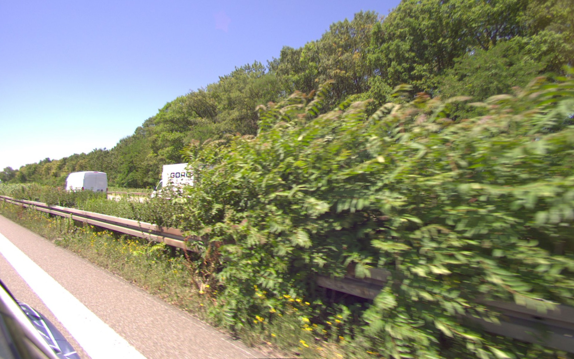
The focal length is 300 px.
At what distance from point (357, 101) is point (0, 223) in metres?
14.3

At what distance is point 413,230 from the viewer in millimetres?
2321

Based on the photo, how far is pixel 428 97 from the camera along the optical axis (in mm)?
2431

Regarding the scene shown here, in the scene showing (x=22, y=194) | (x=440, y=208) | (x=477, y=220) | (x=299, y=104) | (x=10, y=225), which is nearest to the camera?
(x=477, y=220)

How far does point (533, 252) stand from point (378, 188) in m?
1.15

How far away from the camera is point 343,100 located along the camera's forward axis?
3.46 meters

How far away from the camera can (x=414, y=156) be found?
8.16ft

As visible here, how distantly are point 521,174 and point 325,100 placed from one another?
6.55ft

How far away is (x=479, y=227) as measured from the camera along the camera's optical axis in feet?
6.26

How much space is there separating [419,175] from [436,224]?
369mm

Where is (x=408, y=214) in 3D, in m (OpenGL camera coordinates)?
(1.06, -0.30, -2.50)

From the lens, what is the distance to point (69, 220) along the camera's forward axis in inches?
372

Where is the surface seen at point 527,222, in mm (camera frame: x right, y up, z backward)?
(1451, -252, -1769)

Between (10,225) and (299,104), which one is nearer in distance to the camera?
(299,104)

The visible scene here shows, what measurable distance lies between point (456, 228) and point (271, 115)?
2.50 meters

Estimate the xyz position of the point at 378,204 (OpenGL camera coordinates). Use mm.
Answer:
(799, -208, -2485)

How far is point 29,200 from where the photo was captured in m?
13.8

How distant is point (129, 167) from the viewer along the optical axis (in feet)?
222

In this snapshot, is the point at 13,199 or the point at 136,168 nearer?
the point at 13,199

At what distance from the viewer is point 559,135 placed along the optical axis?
182 cm

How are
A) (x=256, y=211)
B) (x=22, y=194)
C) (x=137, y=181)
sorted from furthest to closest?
(x=137, y=181) → (x=256, y=211) → (x=22, y=194)

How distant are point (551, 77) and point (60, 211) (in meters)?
12.0

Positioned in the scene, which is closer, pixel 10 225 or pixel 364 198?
pixel 364 198
